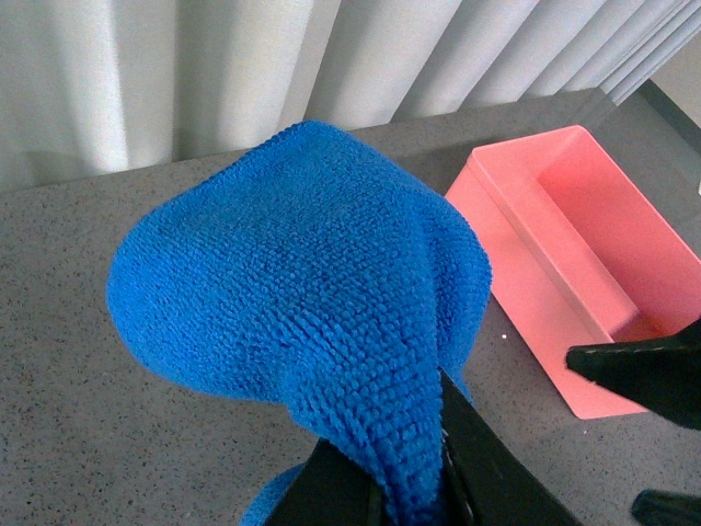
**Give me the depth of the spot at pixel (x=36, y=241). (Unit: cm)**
~38.8 cm

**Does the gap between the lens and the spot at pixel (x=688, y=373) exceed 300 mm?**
No

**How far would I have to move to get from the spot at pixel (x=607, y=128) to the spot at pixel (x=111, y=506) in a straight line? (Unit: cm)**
~102.6 cm

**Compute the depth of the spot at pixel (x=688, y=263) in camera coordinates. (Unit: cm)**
~53.4 cm

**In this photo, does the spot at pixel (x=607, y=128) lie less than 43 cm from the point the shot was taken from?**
No

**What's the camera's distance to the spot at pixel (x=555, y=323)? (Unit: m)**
~0.459 m

